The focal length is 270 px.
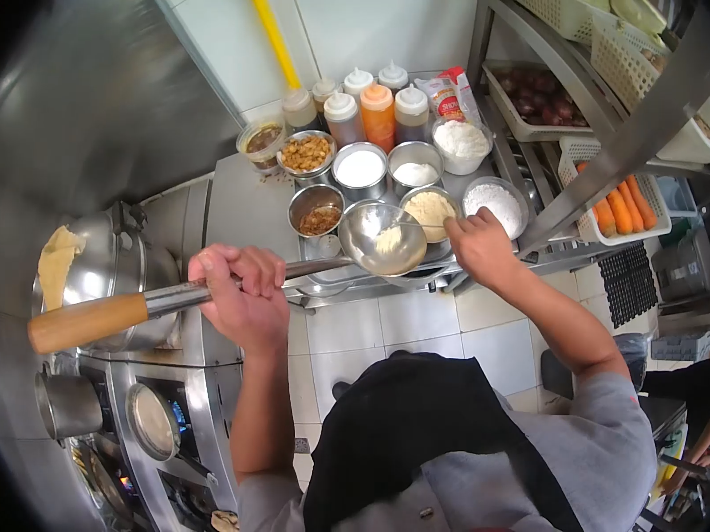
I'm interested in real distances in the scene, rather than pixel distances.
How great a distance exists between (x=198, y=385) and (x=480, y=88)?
1207 millimetres

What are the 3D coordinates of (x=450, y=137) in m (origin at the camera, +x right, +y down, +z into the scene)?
(0.223, -0.308, 0.571)

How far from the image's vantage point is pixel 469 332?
4.257 ft

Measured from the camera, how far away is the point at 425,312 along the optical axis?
1.380m

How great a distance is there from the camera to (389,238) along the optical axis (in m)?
0.471

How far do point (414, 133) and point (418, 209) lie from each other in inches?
7.10

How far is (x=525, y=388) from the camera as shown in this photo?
1.150 m

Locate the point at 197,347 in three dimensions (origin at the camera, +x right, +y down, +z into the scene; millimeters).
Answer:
(-490, 248, 715)

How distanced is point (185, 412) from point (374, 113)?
99.7 cm

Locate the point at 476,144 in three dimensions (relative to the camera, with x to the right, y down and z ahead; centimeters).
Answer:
(28.8, -29.3, 56.3)

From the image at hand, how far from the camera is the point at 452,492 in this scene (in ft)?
0.514

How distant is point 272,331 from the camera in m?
0.237

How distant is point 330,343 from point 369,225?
1085 mm

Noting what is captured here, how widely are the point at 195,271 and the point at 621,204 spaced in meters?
0.812

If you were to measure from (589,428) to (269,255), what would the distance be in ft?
1.176

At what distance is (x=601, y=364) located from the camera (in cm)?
24.4

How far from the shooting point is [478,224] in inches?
14.58

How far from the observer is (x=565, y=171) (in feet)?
1.553
